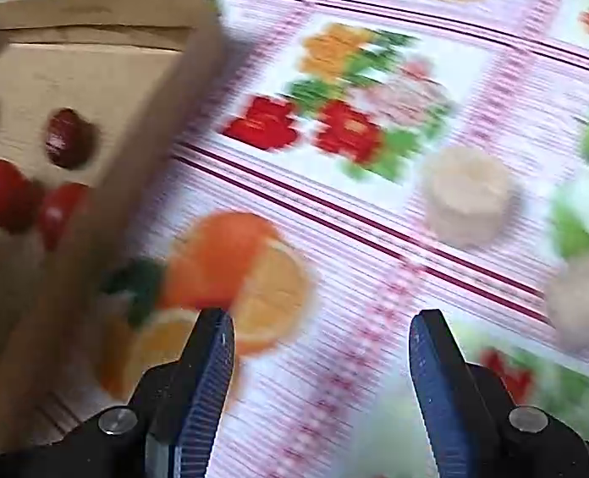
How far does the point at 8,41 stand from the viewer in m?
0.32

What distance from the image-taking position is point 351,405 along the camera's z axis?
0.16 m

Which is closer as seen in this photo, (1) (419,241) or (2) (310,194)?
(1) (419,241)

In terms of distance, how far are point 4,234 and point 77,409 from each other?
0.322 feet

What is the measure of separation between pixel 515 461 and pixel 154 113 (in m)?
0.18

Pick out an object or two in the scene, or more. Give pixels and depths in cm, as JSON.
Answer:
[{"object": "table", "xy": [558, 80], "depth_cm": 20.4}]

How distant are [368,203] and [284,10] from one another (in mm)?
143

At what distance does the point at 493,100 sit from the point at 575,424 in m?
0.14

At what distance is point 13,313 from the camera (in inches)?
7.85

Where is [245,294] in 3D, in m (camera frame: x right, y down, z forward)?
(-0.018, 0.020, 0.187)

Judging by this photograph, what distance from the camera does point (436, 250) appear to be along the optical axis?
17.9 cm

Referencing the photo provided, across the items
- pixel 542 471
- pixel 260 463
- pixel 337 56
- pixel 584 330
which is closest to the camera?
pixel 542 471

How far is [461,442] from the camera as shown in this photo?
0.255 ft

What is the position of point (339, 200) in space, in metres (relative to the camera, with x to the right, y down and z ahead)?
(0.017, -0.015, 0.199)

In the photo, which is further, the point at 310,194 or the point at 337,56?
the point at 337,56

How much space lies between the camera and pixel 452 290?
0.560 feet

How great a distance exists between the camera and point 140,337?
0.613 feet

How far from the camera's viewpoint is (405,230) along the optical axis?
186 millimetres
